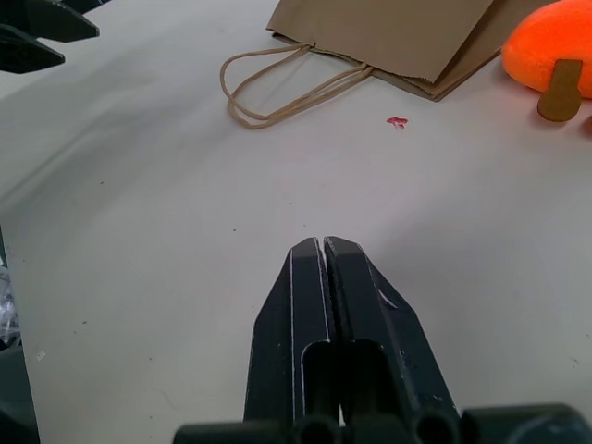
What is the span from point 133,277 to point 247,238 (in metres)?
0.066

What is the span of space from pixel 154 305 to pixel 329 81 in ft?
0.637

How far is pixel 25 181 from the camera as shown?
0.291 meters

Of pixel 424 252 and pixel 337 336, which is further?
pixel 424 252

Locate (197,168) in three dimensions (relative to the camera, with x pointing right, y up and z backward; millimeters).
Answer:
(-62, 36, -242)

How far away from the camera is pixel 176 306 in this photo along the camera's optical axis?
0.177m

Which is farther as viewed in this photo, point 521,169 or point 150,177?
point 150,177

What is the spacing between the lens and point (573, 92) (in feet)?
0.605

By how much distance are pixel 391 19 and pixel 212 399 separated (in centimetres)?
26.5

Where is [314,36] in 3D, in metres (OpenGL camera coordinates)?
(0.020, 0.160, -0.310)

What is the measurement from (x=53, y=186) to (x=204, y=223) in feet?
0.499

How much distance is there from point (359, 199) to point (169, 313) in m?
0.111

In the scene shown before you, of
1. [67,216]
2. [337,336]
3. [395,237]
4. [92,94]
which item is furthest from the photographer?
[92,94]

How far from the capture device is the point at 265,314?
71mm

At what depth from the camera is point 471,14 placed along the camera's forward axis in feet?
0.717

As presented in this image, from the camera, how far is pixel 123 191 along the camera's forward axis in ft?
0.815

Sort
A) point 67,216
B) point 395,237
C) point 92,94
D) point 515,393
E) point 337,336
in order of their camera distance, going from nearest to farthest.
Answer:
point 337,336
point 515,393
point 395,237
point 67,216
point 92,94

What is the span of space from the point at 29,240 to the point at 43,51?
0.463 ft

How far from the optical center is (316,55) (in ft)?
0.990

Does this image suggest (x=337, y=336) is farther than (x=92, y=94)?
No

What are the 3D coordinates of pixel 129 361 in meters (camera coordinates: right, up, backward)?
(-0.074, -0.063, -0.165)

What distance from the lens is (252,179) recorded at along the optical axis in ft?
0.728

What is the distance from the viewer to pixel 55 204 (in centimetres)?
25.9
